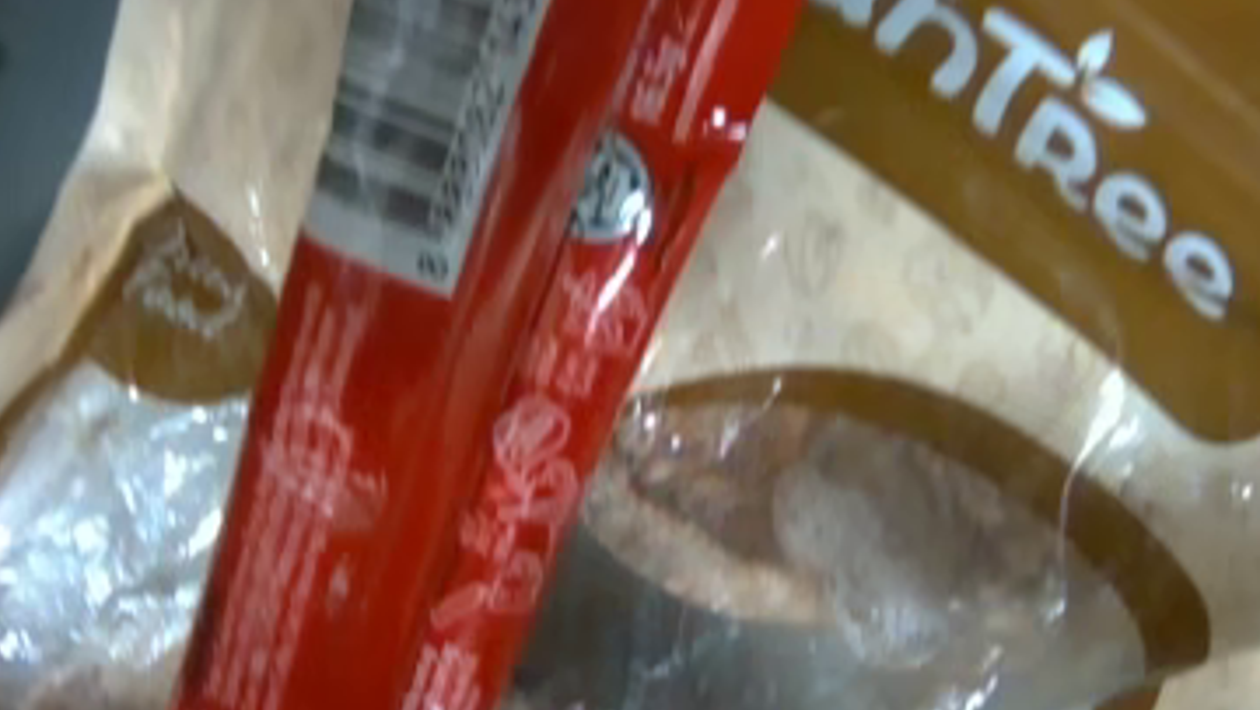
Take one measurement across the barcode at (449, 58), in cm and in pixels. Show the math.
True size ≈ 1.5 cm
Opposite edges: (352, 26), (518, 81)
Size in the image = sqrt((518 - 352)^2 + (81 - 26)^2) = 175 px
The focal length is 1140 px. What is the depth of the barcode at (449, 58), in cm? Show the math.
Distance = focal length * true size / size in the image = 1140 * 1.5 / 175 = 9.8 cm
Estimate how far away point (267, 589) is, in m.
0.110
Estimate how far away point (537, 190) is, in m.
0.098
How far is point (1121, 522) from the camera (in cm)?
10.6
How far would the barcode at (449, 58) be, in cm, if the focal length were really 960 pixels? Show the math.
Distance = focal length * true size / size in the image = 960 * 1.5 / 175 = 8.2 cm
